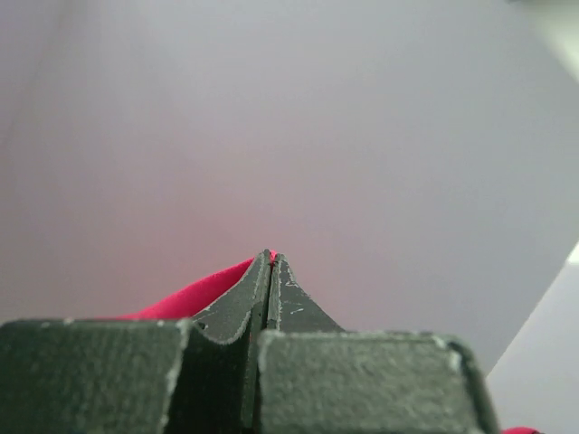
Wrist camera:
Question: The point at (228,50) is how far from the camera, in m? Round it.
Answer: 0.60

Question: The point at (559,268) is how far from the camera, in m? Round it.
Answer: 0.90

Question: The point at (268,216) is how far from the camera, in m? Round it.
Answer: 0.69

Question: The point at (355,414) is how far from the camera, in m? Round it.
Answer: 0.03

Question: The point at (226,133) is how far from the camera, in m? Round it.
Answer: 0.63

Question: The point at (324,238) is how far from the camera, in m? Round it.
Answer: 0.73

